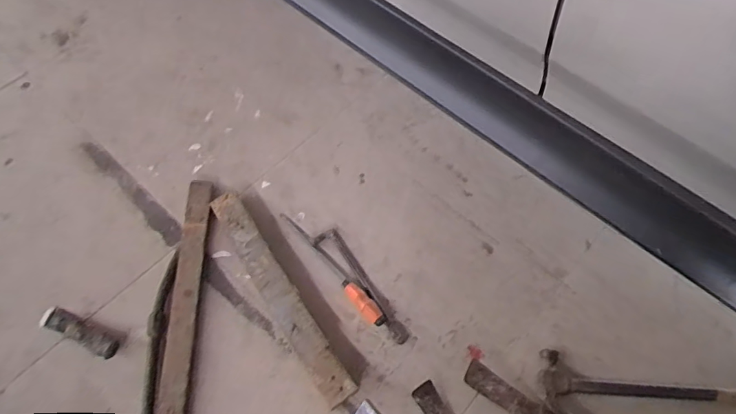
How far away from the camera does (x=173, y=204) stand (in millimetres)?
930

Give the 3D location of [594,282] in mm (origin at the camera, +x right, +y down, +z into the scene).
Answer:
(441, 148, 940)

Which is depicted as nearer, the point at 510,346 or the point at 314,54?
the point at 510,346

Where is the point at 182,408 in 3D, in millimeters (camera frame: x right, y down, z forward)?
(-303, 328, 789)

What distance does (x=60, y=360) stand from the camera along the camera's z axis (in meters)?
0.775

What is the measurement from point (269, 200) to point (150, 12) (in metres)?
0.629

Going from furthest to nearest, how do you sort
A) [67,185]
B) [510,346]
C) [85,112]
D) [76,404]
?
[85,112] → [67,185] → [510,346] → [76,404]

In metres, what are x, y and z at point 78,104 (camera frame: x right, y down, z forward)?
(-0.634, -0.224, 1.059)

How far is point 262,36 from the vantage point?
120.7 centimetres

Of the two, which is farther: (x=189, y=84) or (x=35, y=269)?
(x=189, y=84)

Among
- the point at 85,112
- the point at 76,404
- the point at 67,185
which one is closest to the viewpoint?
the point at 76,404

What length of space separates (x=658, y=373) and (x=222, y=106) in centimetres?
100.8

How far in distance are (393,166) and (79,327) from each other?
653mm

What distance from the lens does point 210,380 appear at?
32.10 inches

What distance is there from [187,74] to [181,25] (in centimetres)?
14.9

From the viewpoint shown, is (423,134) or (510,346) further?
(423,134)

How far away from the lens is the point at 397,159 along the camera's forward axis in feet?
3.435

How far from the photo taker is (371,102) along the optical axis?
1.094 meters

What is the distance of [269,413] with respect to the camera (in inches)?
31.23

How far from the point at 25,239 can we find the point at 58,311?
0.181m

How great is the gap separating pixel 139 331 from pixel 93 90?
0.584 meters

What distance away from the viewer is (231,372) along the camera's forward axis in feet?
2.703

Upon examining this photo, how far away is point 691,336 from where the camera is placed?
907 millimetres
